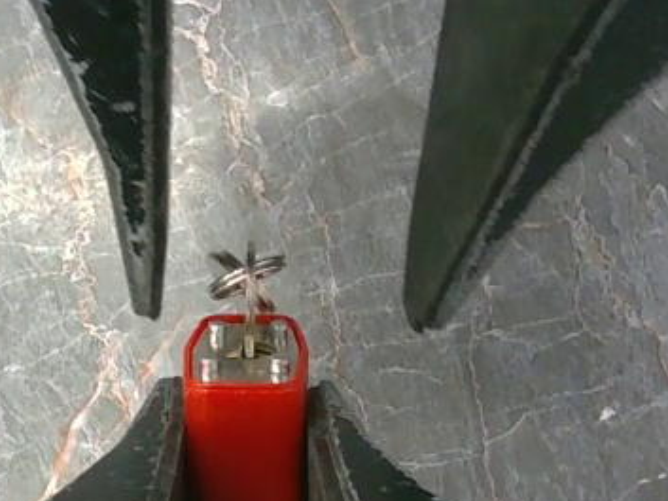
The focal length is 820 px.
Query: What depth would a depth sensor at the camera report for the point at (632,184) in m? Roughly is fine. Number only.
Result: 0.22
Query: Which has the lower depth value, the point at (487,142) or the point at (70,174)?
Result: point at (487,142)
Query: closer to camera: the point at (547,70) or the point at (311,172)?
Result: point at (547,70)
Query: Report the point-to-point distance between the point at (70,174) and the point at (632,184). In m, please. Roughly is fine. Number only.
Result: 0.15
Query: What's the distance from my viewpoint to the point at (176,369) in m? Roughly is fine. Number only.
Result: 0.21
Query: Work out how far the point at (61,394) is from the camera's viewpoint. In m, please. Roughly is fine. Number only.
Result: 0.21
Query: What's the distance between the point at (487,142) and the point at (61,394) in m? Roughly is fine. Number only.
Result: 0.14
